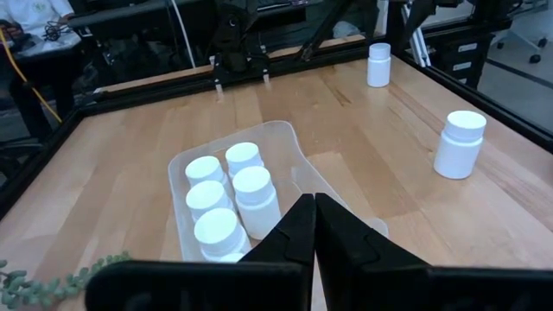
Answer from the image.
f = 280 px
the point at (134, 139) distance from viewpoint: 505 millimeters
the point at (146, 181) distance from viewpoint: 403 millimeters
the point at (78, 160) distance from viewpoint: 479 millimeters
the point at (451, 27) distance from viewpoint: 660 millimeters
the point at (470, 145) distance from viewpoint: 292 millimeters
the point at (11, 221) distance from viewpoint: 376 millimeters
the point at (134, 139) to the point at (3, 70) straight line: 1761 millimeters
